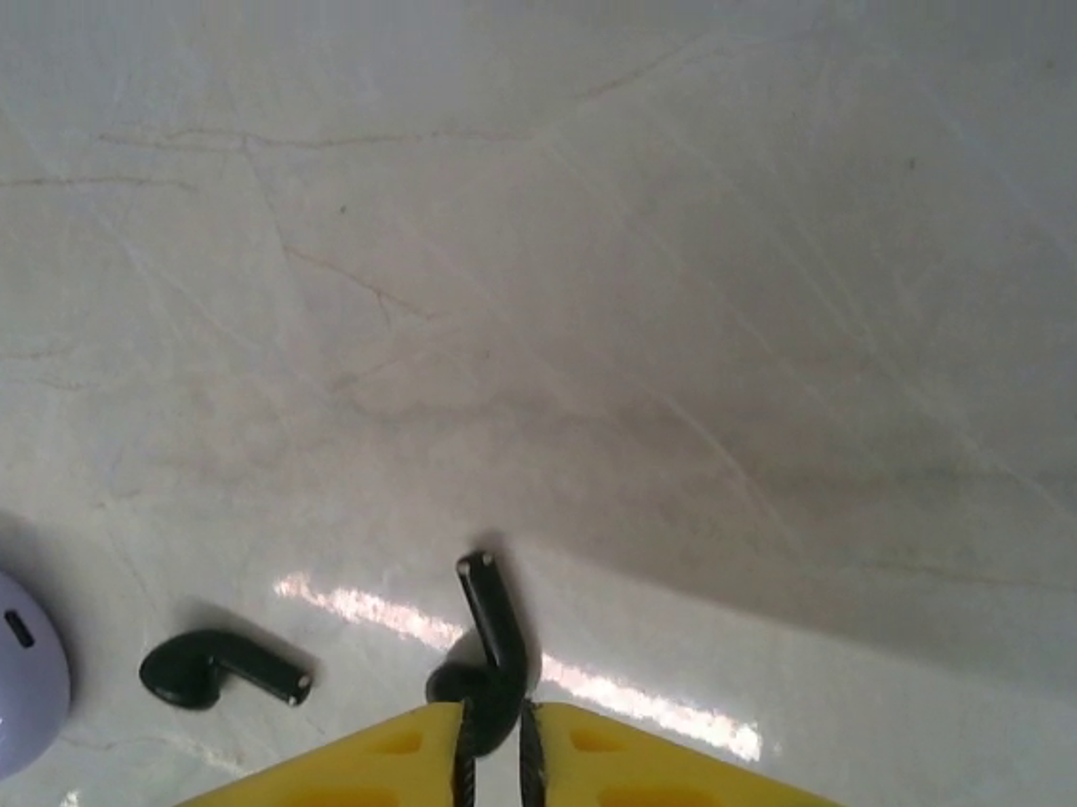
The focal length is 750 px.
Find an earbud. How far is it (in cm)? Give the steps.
Pixel: (181, 670)
Edge pixels: (139, 669), (307, 669)
Size in the image = 307 − 139 = 168 px
Actual size ≈ 3.1 cm
Depth = focal length × actual size / size in the image = 750 × 3.1 / 168 = 13.8 cm
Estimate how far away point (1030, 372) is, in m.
0.087
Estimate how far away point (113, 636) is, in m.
0.155
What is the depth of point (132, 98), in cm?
12.0
